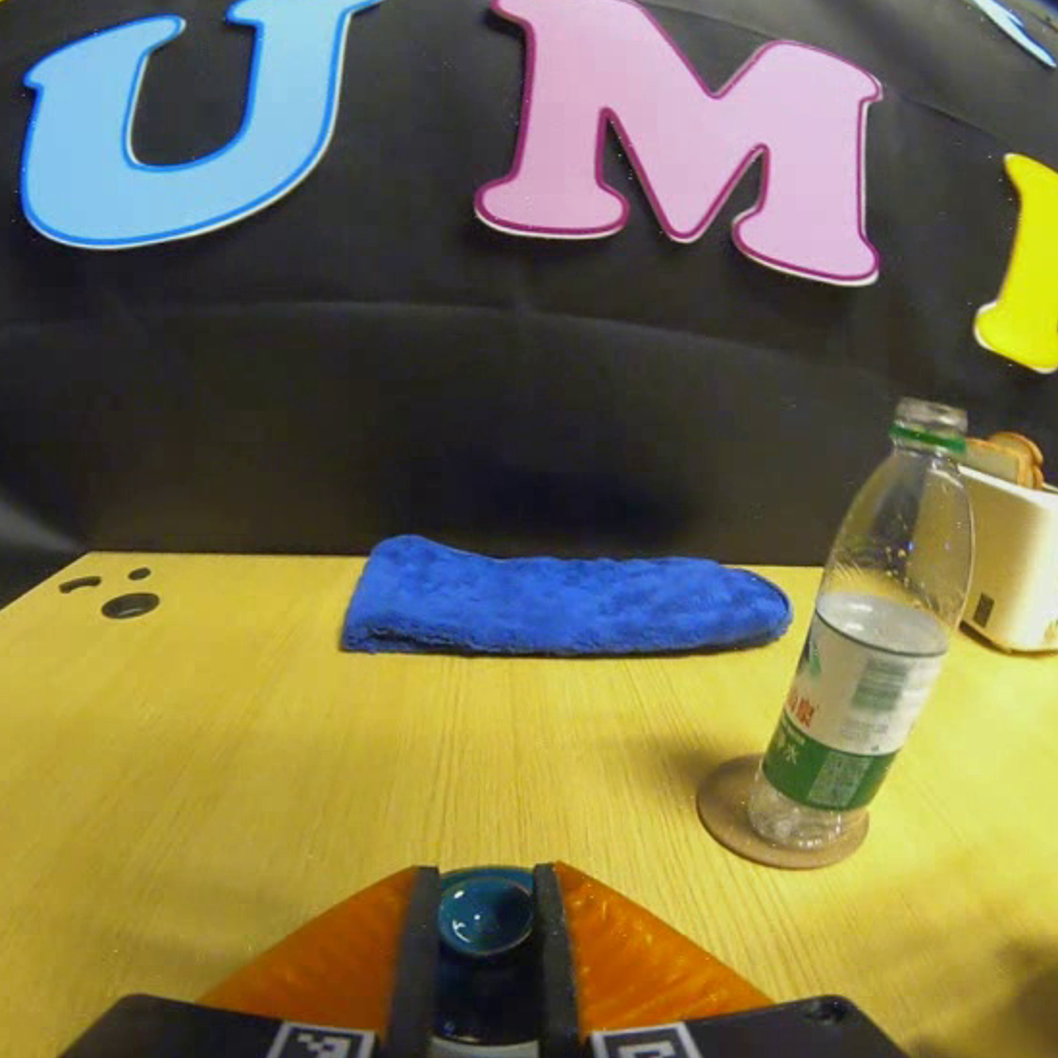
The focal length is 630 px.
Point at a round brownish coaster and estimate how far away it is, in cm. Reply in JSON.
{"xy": [725, 789], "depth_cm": 29.7}
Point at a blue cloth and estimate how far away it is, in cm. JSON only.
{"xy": [442, 602], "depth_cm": 48.5}
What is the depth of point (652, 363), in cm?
47.1
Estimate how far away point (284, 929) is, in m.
0.210
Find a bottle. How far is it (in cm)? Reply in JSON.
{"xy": [897, 577], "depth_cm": 18.9}
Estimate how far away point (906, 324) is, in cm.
42.9
